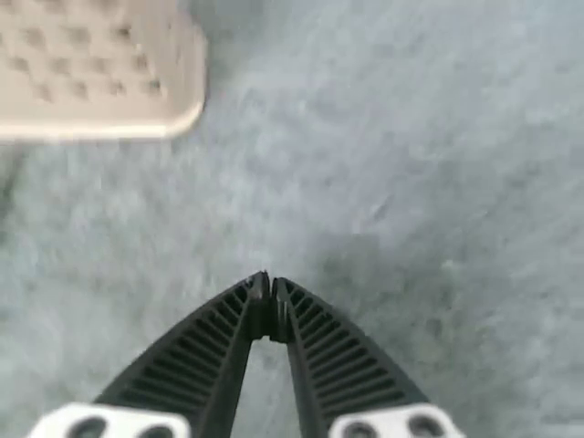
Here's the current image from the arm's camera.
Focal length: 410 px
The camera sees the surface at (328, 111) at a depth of 21.4 centimetres.
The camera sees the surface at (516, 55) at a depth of 22.4 centimetres.
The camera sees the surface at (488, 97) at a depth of 21.4 centimetres.
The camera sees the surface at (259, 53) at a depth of 22.8 centimetres.
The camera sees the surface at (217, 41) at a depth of 23.2 centimetres.
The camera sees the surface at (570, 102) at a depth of 21.1 centimetres.
